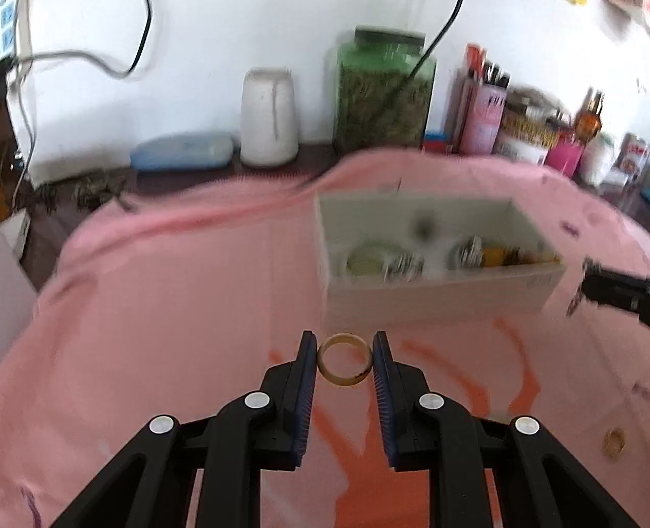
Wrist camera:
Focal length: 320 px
At what distance from the camera does the white box located at (x=439, y=295) appear? Measure in centimeters.
Answer: about 18.5 cm
Determine whether the surface at (x=169, y=277) is positioned farther from the camera than the surface at (x=163, y=98). Yes or no?
Answer: no
Is it the case that the surface at (x=150, y=296) is closer to the camera than the surface at (x=363, y=431)? Yes or no?
Answer: no
Find the distance between the surface at (x=219, y=161) and the camera. Measure in centimeters.
Answer: about 37.0 cm
Estimate the distance from the camera to the surface at (x=485, y=409). Measure in centimeters.
Answer: about 15.9 cm
